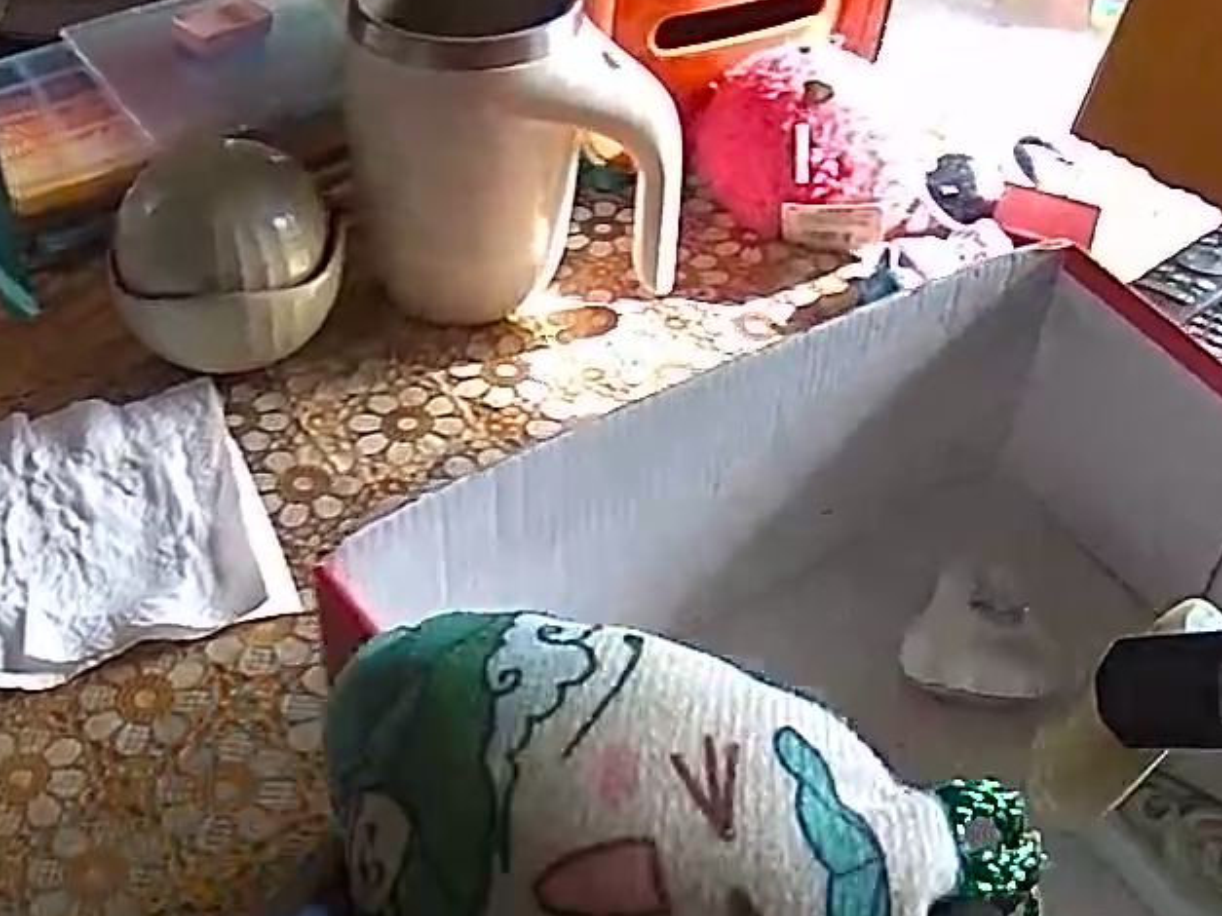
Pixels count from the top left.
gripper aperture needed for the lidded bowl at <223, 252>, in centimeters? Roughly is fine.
about 9 centimeters
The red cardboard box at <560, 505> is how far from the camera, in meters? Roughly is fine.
about 0.40 meters
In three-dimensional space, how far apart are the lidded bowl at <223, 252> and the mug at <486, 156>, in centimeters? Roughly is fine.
about 10 centimeters
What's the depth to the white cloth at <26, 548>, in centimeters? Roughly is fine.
about 49 centimeters
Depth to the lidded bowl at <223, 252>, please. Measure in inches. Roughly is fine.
about 20 inches
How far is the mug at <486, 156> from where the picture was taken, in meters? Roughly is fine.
about 0.53 meters
